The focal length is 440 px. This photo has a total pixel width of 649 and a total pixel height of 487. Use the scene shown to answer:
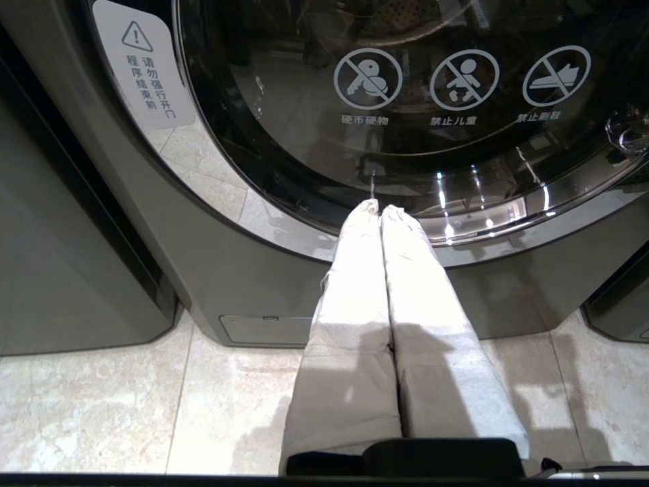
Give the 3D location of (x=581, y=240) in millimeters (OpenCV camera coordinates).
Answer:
(314, -4, 526)

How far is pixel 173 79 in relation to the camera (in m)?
0.323

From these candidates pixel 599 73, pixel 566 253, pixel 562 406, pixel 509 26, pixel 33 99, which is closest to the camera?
pixel 509 26

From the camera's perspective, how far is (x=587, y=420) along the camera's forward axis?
2.375 ft

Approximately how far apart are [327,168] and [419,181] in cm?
9.5

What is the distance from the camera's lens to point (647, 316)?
0.698 meters

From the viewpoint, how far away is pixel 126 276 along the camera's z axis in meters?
0.643

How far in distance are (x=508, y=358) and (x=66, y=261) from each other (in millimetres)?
715

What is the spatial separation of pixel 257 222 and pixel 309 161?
8.4 cm

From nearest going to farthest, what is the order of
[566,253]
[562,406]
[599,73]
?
[599,73] < [566,253] < [562,406]

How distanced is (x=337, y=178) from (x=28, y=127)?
295 mm

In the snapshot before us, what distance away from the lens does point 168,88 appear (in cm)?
33.0

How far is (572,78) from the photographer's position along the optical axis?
1.124ft

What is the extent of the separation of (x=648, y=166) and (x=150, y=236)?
1.711 ft

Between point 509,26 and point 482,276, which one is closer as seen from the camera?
point 509,26

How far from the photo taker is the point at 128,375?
0.790 metres

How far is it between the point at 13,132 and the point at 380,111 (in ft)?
1.110

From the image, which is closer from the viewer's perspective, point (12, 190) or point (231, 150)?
point (231, 150)

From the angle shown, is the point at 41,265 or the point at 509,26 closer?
the point at 509,26

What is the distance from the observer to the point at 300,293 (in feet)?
1.995

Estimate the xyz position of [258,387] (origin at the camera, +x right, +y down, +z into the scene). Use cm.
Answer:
(-11.3, 25.0, 77.0)

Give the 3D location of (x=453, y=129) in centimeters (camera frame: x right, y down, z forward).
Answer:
(11.2, -9.9, 38.0)

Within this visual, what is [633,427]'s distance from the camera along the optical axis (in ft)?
2.348
